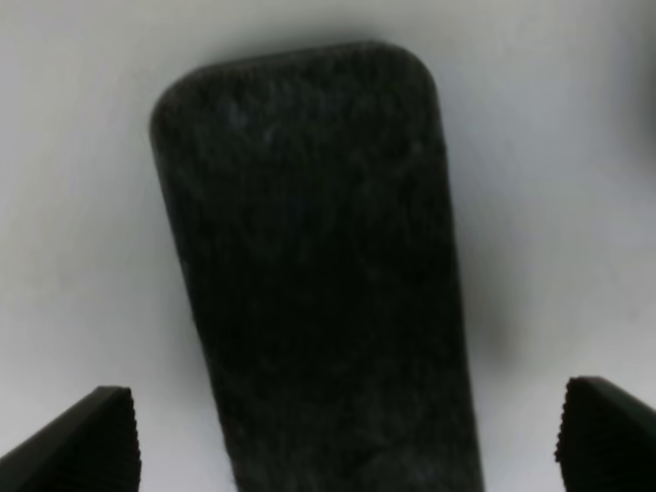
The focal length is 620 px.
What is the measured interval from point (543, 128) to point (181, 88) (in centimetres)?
7.2

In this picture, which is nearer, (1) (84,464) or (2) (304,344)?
(1) (84,464)

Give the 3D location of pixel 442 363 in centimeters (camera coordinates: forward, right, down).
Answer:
(12.7, 2.2, 2.3)

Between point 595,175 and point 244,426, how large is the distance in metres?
0.090

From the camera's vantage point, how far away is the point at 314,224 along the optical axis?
0.382 feet

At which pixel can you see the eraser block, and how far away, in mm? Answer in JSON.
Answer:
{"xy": [318, 268], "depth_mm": 119}

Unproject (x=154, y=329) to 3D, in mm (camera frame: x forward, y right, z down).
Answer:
(139, -40, 18)

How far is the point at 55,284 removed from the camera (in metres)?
0.135

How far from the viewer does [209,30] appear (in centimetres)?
11.9

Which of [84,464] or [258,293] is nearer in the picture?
[84,464]

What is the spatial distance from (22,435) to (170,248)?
59 mm

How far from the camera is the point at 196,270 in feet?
0.391

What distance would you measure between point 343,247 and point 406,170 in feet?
0.061

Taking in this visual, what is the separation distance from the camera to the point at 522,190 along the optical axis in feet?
0.435

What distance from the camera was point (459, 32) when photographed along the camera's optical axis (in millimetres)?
122

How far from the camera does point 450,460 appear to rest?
0.133m

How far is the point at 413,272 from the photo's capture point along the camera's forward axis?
0.395 ft
